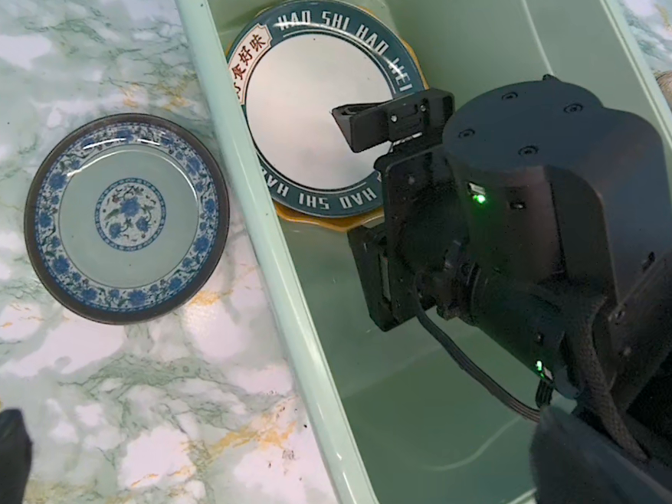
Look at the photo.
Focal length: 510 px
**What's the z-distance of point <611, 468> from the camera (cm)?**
9.1 centimetres

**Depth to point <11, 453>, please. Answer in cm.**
9.3 centimetres

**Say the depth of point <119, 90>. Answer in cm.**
40.1 centimetres

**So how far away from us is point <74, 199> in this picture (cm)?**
38.2 centimetres

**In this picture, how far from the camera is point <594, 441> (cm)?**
9.7 centimetres

